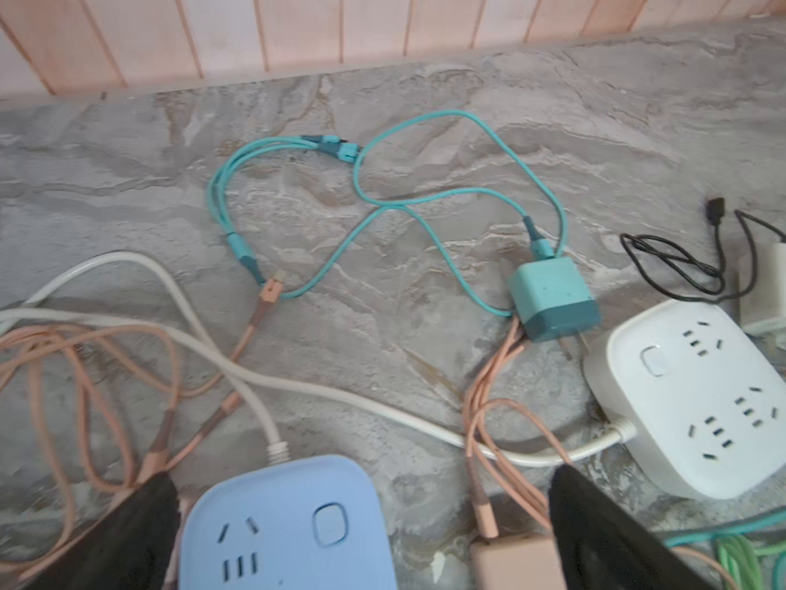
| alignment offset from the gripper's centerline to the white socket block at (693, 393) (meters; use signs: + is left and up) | -0.196, -0.073 |
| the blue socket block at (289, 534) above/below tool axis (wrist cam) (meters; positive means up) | -0.101 |
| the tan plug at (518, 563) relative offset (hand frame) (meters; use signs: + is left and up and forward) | -0.078, -0.117, 0.044 |
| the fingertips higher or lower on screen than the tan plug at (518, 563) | higher |
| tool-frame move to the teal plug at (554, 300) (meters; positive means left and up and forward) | -0.123, -0.035, 0.142 |
